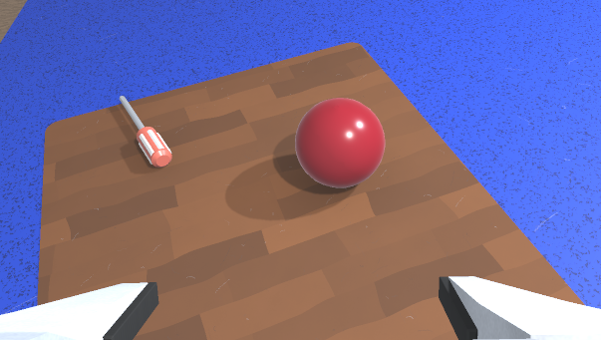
the ball at (x=340, y=143) ↔ the screwdriver at (x=150, y=140) distance (centimeters):
17.5
pixel (x=427, y=238) ↔ pixel (x=421, y=301) distance (centimeters):
5.0
pixel (x=586, y=235) ↔ pixel (x=206, y=285) distance (centimeters):
25.7
